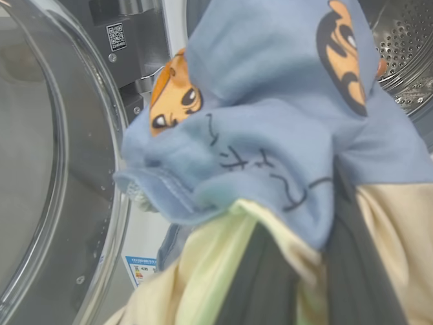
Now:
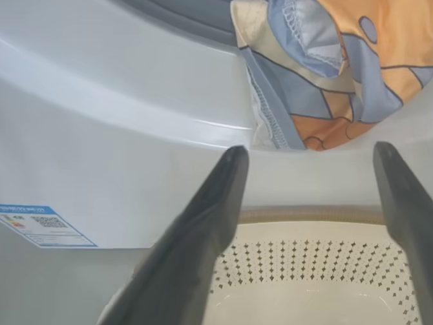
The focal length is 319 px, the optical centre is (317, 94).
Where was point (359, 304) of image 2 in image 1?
out of view
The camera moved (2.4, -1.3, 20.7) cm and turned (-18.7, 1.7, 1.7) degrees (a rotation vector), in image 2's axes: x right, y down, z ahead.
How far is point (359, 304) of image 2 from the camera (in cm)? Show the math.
Match in image 1: out of view, so can't triangulate
Depth by eye ≈ 36.3 cm
